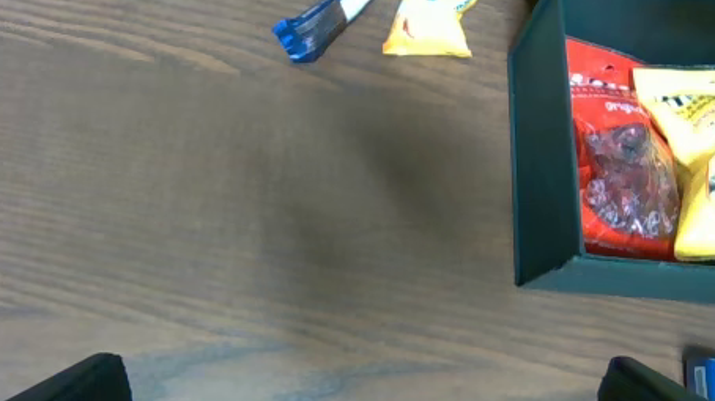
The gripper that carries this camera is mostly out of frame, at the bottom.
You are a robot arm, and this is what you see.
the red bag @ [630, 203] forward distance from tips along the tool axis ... 21.0 cm
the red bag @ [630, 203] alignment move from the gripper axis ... Right by 16.6 cm; down by 6.5 cm
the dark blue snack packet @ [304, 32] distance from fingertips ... 30.1 cm
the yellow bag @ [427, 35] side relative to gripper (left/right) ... Right
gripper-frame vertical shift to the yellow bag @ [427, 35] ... Up by 2.0 cm
